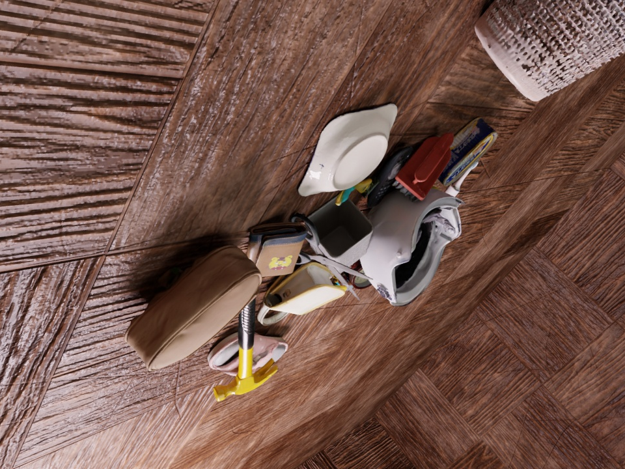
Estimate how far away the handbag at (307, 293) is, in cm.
116.4
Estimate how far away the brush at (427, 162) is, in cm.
106.2
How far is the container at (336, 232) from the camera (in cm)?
104.2
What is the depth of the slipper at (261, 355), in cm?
125.3
